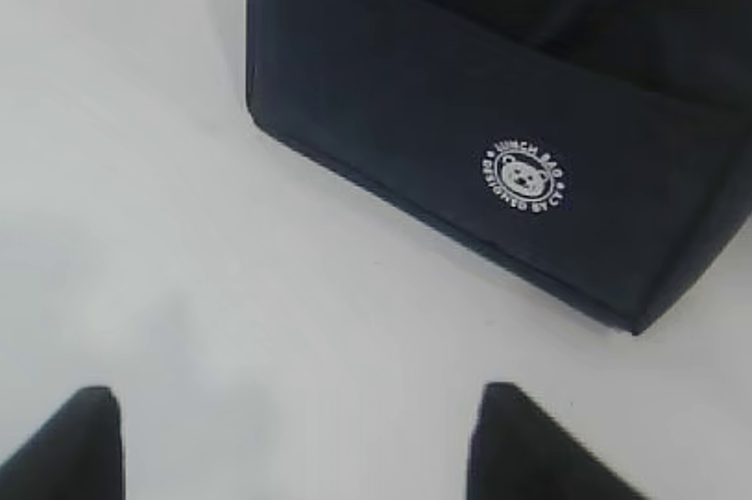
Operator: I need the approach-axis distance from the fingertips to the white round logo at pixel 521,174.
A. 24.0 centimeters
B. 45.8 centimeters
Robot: A
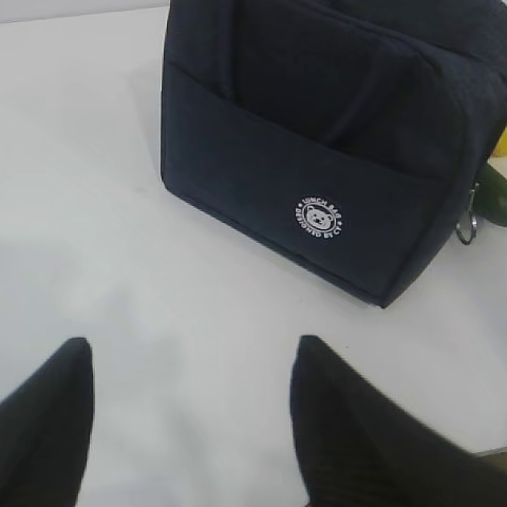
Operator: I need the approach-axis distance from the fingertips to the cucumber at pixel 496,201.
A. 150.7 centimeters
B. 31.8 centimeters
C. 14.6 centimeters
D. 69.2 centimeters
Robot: B
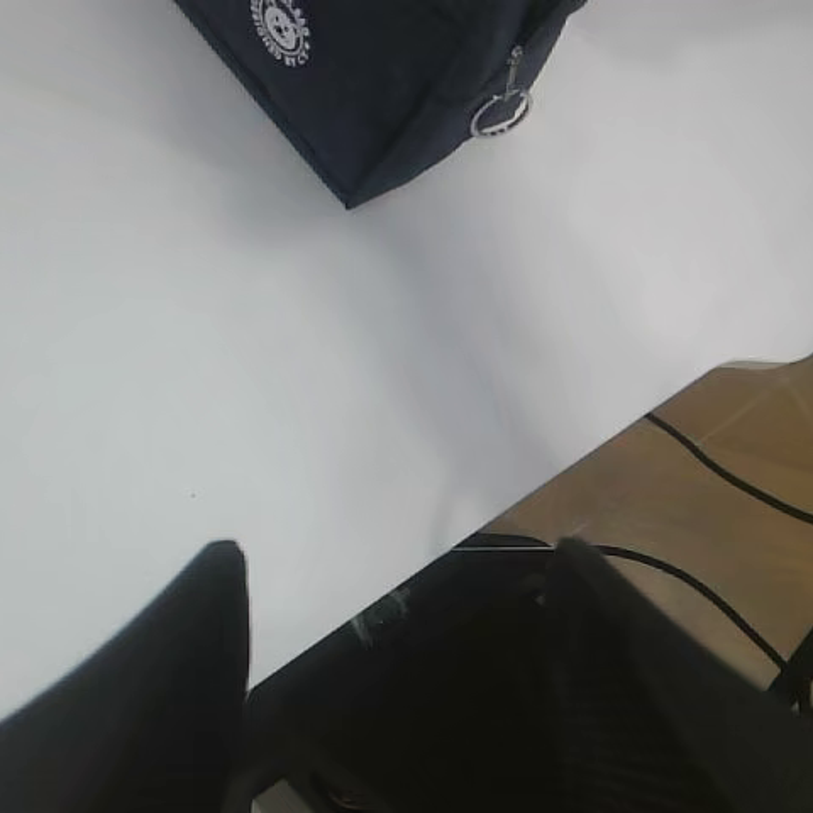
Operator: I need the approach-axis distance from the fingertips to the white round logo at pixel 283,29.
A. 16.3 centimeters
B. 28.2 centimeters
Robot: B
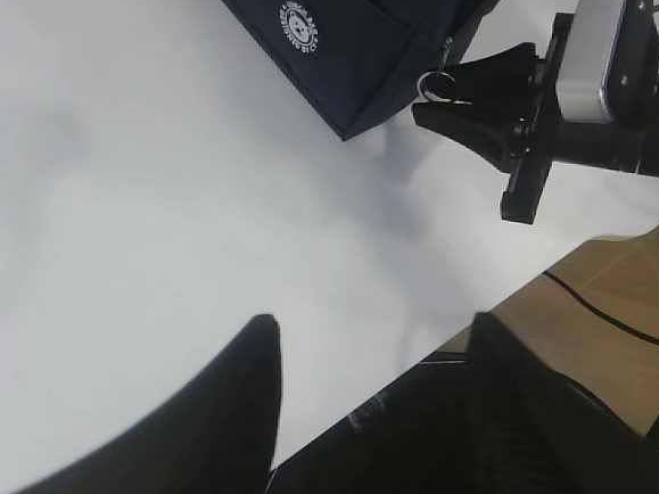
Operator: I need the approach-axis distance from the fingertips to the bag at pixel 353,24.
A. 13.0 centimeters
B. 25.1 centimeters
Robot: B
